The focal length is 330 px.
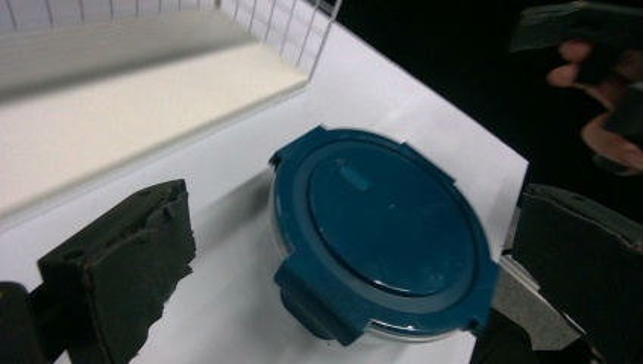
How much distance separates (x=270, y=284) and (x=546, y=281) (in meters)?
0.172

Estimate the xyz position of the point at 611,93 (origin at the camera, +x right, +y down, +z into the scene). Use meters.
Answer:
(0.202, -0.062, 0.228)

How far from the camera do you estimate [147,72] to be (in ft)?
0.939

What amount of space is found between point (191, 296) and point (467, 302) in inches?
6.22

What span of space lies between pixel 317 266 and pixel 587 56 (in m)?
0.226

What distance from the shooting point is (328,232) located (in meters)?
0.174

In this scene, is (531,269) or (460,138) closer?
(531,269)

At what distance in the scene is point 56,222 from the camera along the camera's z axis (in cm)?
19.6

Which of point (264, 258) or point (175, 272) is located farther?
point (264, 258)

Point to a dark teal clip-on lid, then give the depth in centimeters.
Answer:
(387, 228), 19.2 centimeters

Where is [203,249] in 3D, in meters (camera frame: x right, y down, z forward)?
(-0.078, 0.044, 0.217)

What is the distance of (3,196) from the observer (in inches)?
7.18

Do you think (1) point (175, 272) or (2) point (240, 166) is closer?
(1) point (175, 272)

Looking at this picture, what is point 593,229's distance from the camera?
6.6cm

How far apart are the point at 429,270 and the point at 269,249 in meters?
0.110

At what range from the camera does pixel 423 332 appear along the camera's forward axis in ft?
0.519

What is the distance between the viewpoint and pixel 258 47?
0.376 meters

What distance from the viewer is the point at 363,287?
0.163 m
